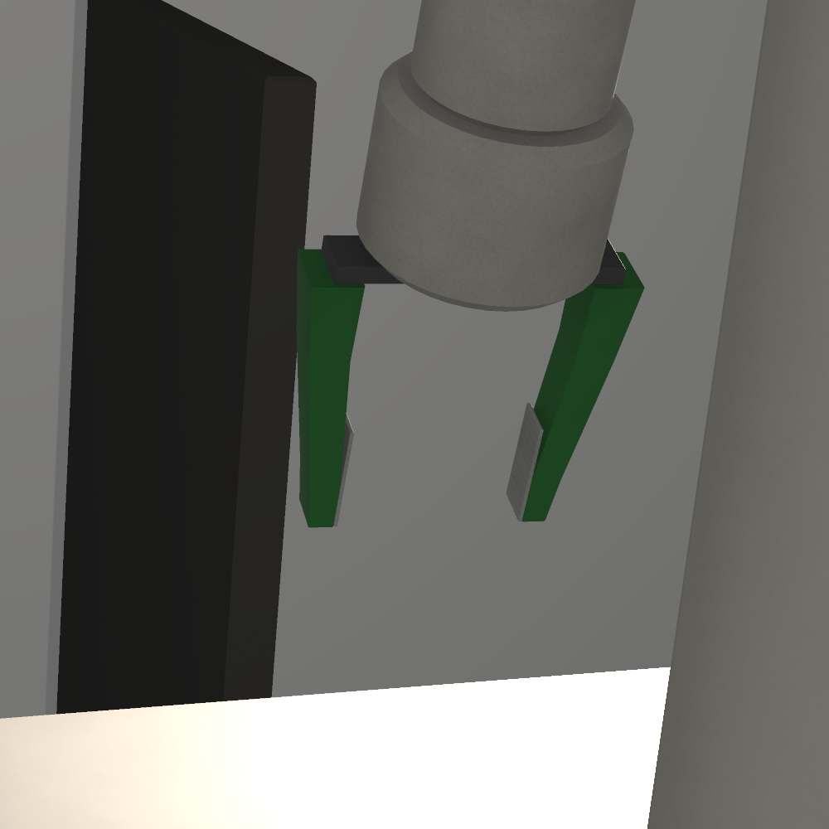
Which has the larger depth value, the surface at (446, 3) or the surface at (410, 10)? Reply in plain English.
Answer:
Farther: the surface at (410, 10)
At what distance from the camera does the surface at (828, 295) appear? Reply in plain English.
Answer:
About 10.6 inches.
Between the surface at (510, 138) and the surface at (292, 462), how much farther out is the latter? Reply in plain English.
Answer:
The surface at (292, 462) sits 97.6 inches further back.
In terms of distance to the camera, which is greater: the surface at (586, 335) or the surface at (448, 477)? Reply in plain English.
Answer:
the surface at (448, 477)
Taking depth into account, what's the distance between the surface at (292, 462) and the surface at (446, 3)? Reply in plain English.
Answer:
The distance is about 98.5 inches.
What's the as-the-crow-flies distance from the surface at (410, 10) to the surface at (828, 295)? Reply in plain English.
Answer:
roughly 107.3 inches
how far is the surface at (448, 477) from the surface at (586, 335) in real life
Reply in plain English.
Answer:
About 98.7 inches, straight-line.
